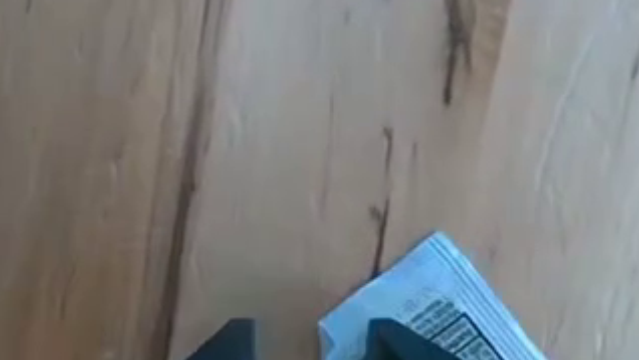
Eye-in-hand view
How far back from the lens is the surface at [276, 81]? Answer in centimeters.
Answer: 10.6
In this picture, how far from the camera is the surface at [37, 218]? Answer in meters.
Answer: 0.099
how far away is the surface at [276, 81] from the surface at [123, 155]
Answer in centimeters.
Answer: 2.7
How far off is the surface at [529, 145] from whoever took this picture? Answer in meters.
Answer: 0.112
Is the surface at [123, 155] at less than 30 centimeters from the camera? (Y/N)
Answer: Y
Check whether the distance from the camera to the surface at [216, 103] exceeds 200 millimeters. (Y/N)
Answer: N
